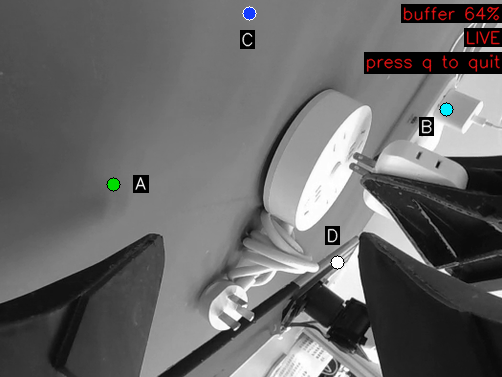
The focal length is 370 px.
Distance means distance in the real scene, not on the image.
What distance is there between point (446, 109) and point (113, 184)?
470 mm.
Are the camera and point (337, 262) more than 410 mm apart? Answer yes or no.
Yes.
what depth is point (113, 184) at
145 mm.
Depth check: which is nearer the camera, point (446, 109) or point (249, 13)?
Point (249, 13).
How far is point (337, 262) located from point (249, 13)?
733 mm.
